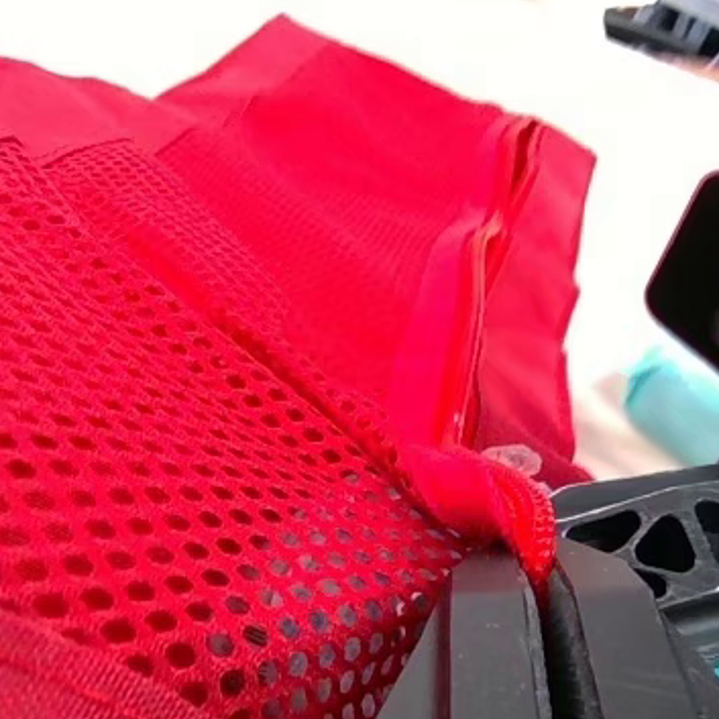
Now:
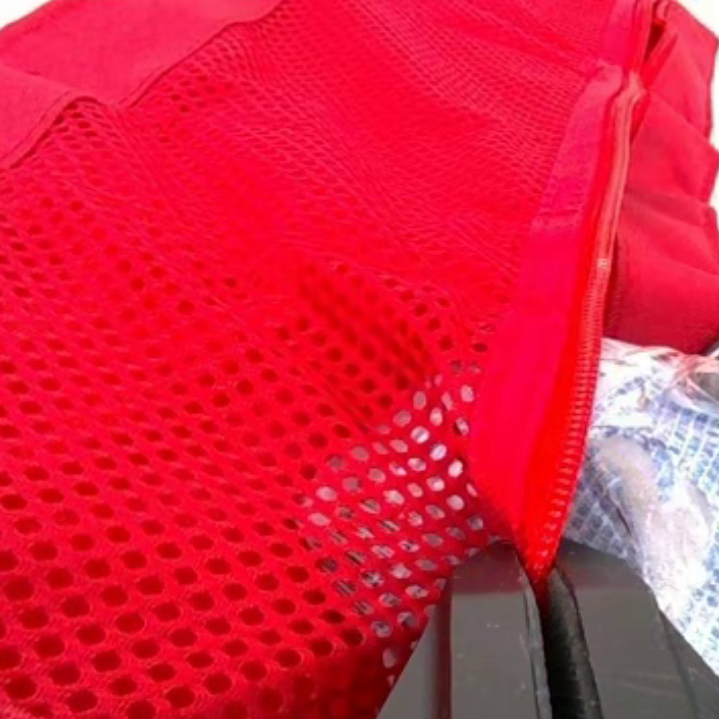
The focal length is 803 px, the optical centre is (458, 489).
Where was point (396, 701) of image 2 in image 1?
on the gripper
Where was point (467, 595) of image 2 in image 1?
on the gripper
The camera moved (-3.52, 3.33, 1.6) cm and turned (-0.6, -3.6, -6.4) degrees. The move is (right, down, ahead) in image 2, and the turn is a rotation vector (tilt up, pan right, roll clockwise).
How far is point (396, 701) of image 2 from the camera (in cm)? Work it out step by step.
Match in image 1: it moves with the camera, so can't triangulate
Depth by eye ~ 6.7 cm
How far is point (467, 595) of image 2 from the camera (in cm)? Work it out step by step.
Match in image 1: it moves with the camera, so can't triangulate
Depth by eye ~ 7.7 cm
